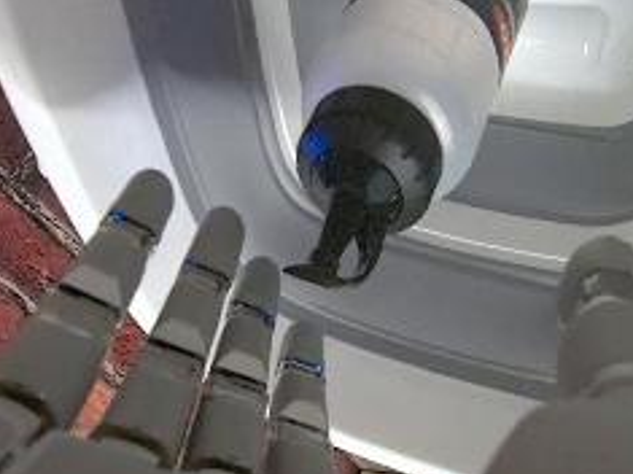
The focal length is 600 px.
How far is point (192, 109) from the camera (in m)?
0.221
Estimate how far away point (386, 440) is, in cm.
24.8
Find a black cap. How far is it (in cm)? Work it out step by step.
Location: (367, 162)
Edges: (302, 182), (431, 194)
Span in pixels = sqrt((431 - 302)**2 + (194 - 182)**2) = 130 px
Real span ~ 3.8 cm
Depth = focal length * real span / span in pixels = 600 * 3.8 / 130 = 17.5 cm
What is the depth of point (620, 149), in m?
0.270
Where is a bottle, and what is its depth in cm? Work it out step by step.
Location: (410, 65)
Edges: (338, 33), (493, 95)
Span in pixels = sqrt((493 - 338)**2 + (95 - 33)**2) = 167 px
Real span ~ 5.2 cm
Depth = focal length * real span / span in pixels = 600 * 5.2 / 167 = 18.7 cm
